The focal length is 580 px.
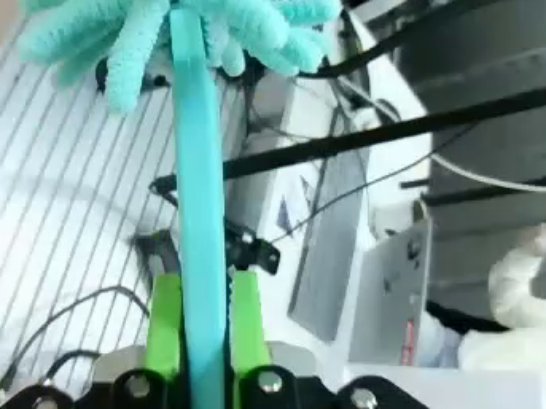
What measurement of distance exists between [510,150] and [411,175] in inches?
52.88

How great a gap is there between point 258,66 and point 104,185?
17.72 inches

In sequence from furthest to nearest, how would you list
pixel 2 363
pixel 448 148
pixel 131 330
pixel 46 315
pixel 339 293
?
pixel 448 148
pixel 339 293
pixel 131 330
pixel 46 315
pixel 2 363

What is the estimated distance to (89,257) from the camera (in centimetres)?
79.1

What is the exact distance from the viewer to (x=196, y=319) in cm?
12.8

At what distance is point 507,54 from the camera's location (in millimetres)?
3060

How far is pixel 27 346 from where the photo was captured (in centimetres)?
68.8

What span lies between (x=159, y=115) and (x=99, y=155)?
150 mm

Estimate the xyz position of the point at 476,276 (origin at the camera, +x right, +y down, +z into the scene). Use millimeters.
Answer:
(898, 320, 2432)

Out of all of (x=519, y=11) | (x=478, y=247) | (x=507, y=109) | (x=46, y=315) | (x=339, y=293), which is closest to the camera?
(x=507, y=109)

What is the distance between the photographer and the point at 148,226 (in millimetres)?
885

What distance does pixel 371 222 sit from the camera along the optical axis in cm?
123.8

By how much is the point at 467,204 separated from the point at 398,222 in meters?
1.510

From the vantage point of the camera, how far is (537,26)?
118.42 inches

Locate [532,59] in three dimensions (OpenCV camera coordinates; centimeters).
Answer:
(146.1, -76.3, 293.1)

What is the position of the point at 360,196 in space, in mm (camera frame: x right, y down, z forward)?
(184, -15, 1204)

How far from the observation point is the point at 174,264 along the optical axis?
86.0 cm

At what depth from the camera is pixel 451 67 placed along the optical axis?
326.8 centimetres

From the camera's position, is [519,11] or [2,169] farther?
[519,11]

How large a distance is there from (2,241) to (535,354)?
53.14 inches

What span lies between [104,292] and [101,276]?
55 mm

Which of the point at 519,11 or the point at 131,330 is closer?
the point at 131,330

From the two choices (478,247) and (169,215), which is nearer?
(169,215)
